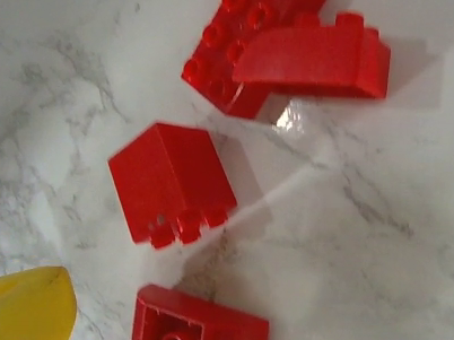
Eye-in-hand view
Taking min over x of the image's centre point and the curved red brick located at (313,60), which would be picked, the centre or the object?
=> The centre
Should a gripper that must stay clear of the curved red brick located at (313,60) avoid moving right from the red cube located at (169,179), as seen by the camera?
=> Yes
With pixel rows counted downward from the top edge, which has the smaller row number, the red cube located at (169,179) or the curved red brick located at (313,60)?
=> The curved red brick
